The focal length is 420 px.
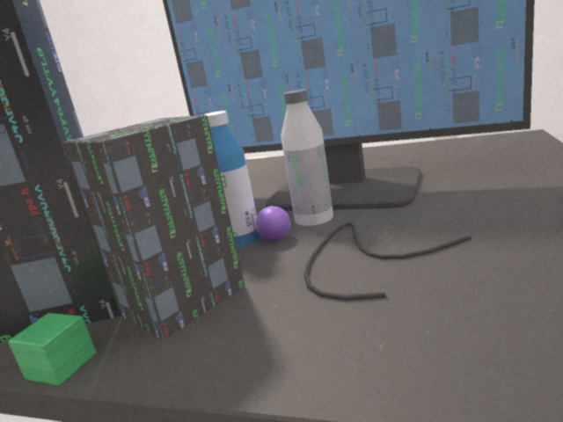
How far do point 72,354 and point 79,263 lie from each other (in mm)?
86

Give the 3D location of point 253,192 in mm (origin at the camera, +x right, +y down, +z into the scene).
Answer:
(-48, -32, 734)

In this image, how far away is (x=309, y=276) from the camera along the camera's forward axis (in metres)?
0.421

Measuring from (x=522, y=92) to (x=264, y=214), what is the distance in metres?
0.356

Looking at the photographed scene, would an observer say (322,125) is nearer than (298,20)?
No

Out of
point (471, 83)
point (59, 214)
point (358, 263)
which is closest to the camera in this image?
point (59, 214)

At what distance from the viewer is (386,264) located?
1.374ft

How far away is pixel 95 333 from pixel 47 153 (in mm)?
167

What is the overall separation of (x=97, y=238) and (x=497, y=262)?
1.198 feet

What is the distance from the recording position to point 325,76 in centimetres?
60.4

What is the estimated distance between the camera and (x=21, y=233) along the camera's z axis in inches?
14.56

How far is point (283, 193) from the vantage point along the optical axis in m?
0.665

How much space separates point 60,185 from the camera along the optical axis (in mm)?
362

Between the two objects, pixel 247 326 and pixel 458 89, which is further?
pixel 458 89

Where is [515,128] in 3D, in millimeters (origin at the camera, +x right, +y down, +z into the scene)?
(302, -106, 542)

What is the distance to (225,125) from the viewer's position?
0.490m

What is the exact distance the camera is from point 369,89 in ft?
1.930
